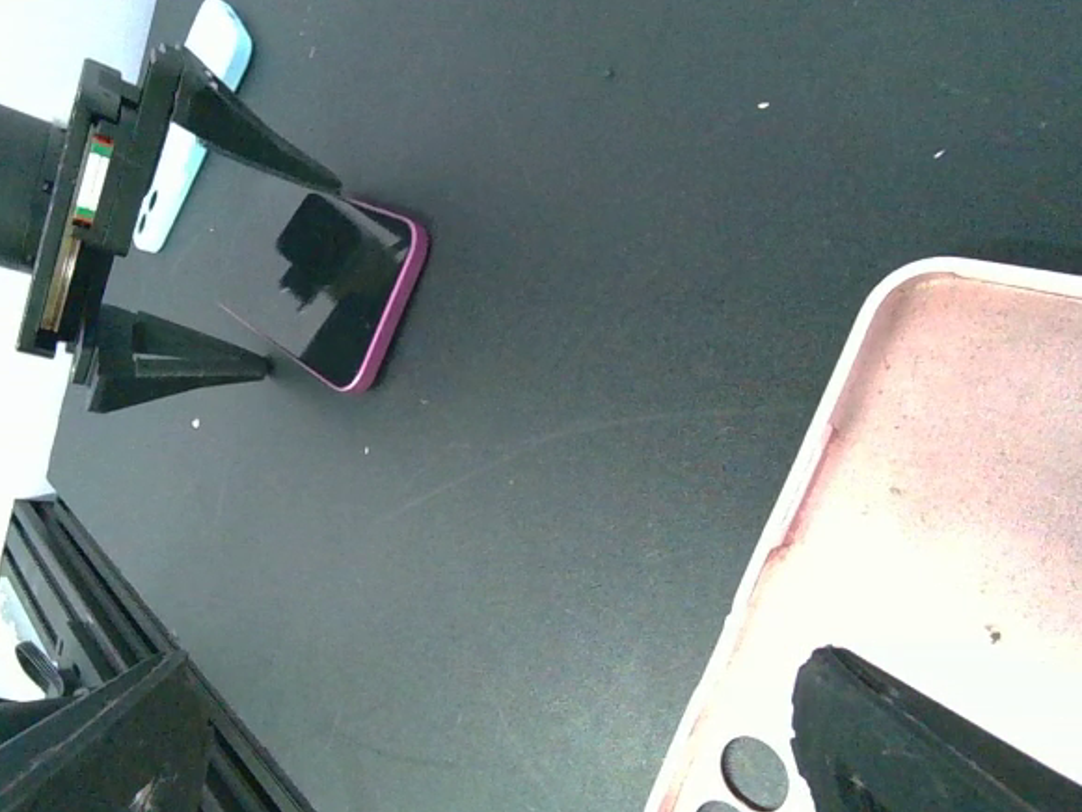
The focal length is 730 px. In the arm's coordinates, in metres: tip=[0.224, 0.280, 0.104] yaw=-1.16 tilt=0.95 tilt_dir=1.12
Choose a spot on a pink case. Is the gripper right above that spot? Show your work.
Pink case: at (919, 546)
Where the gripper would land: (784, 650)
Error right in the picture: about 0.029 m
Error up in the picture: about 0.022 m
Picture right, in the arm's axes = (cos(yaw), sin(yaw)) = (cos(-1.16), sin(-1.16)) = (0.399, -0.917)
Picture up, in the arm's axes = (-sin(yaw), cos(yaw)) = (0.917, 0.399)
Move = error right * picture right + error up * picture up = 0.029 * (0.399, -0.917) + 0.022 * (0.917, 0.399) = (0.032, -0.018) m
New position = tip + move = (0.224, 0.280) + (0.032, -0.018) = (0.256, 0.262) m
Length of the move = sqrt(0.032^2 + (-0.018)^2) = 0.037 m
Lined up (within 0.02 m)? 0.037 >= 0.02, so no
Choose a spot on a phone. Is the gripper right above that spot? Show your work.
Phone: at (218, 38)
Where the gripper would land: (784, 650)
Error right in the picture: about -0.293 m
Error up in the picture: about 0.328 m
Picture right, in the arm's axes = (cos(yaw), sin(yaw)) = (cos(-1.16), sin(-1.16)) = (0.399, -0.917)
Picture up, in the arm's axes = (-sin(yaw), cos(yaw)) = (0.917, 0.399)
Move = error right * picture right + error up * picture up = -0.293 * (0.399, -0.917) + 0.328 * (0.917, 0.399) = (0.184, 0.400) m
New position = tip + move = (0.224, 0.280) + (0.184, 0.400) = (0.408, 0.680) m
Length of the move = sqrt(0.184^2 + 0.400^2) = 0.440 m
Lined up (within 0.02 m)? 0.440 >= 0.02, so no
